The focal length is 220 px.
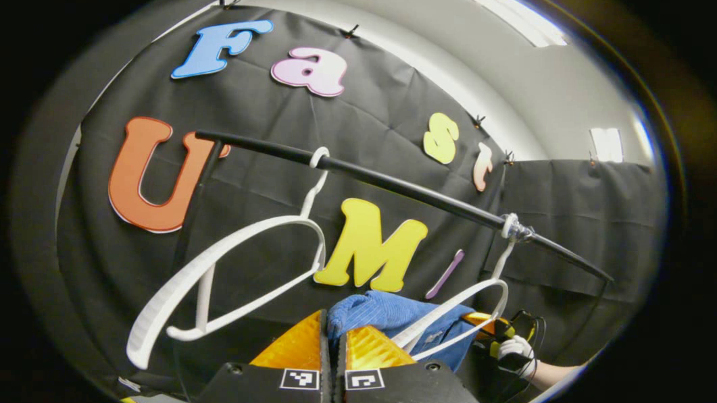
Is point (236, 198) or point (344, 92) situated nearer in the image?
point (236, 198)

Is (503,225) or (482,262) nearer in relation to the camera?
(503,225)

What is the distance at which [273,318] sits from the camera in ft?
1.52

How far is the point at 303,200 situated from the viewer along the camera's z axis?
0.50m

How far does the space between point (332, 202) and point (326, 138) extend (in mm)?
190

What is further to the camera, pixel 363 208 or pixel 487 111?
pixel 487 111

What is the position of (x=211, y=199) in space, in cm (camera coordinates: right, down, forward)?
(-31.7, -1.2, 39.2)

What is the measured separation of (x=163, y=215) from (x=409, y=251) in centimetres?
69.2

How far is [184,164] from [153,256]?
0.27 m

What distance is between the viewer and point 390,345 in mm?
86

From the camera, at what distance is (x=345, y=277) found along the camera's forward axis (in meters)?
0.55

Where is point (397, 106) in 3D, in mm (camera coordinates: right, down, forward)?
(134, -355, 647)

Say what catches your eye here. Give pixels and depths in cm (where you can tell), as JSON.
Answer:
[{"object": "black rail", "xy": [403, 187], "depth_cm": 20.2}, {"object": "blue garment", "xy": [399, 314]}, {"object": "empty white hanger", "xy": [227, 274]}]

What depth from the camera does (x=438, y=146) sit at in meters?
0.74

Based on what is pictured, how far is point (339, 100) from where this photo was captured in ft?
1.78

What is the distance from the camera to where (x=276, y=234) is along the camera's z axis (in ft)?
1.52

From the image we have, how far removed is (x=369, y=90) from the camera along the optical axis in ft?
1.95

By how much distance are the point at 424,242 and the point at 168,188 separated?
2.552 feet
